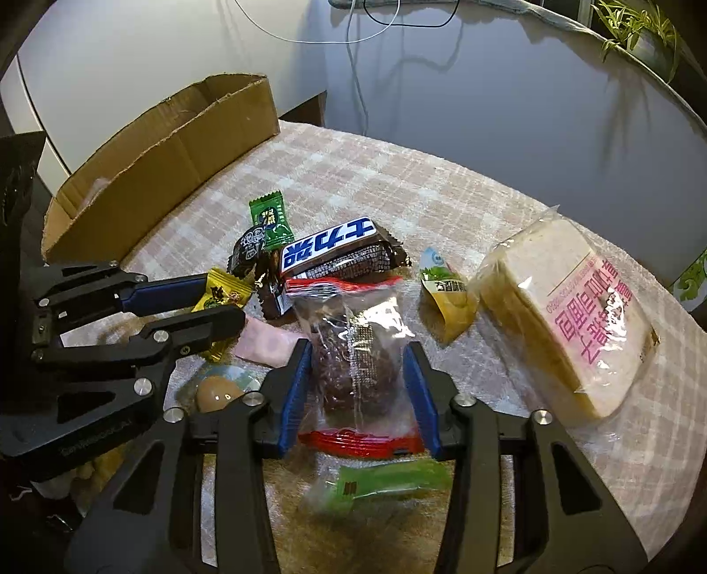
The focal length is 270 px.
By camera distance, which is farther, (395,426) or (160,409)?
(395,426)

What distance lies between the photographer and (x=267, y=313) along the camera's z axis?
0.14 m

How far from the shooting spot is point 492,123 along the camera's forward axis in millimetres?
472

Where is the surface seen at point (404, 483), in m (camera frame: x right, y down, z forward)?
(0.019, 0.078, 0.081)

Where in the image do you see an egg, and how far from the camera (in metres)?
(217,393), 0.104 metres

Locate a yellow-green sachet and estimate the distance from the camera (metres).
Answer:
(446, 296), 0.120 metres

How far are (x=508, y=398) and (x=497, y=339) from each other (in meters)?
0.03

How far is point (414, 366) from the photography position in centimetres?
9.6

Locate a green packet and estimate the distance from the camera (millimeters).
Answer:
(389, 481), 82 millimeters

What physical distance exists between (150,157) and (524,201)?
0.29 meters

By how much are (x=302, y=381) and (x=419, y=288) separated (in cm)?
8.2

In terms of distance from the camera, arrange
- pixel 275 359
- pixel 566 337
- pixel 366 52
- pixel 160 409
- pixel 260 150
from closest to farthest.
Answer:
pixel 160 409 < pixel 566 337 < pixel 275 359 < pixel 260 150 < pixel 366 52

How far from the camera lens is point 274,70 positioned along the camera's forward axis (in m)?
0.45

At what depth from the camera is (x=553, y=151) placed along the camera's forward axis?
1.403 ft

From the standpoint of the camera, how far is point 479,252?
0.511 ft

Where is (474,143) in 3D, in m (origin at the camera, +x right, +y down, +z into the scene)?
(0.279, -0.318, 0.537)

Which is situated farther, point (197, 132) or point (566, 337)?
point (197, 132)

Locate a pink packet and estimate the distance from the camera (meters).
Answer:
[265,345], 0.129 meters

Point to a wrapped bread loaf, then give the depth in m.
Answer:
(570, 318), 0.094 m

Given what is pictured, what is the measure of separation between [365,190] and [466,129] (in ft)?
1.64

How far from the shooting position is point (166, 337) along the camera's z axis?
90 mm

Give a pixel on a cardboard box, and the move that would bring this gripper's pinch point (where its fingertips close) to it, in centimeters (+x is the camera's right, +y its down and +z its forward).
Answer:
(177, 150), offset (-14.1, -13.7, 3.4)

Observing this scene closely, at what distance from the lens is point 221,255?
0.17m
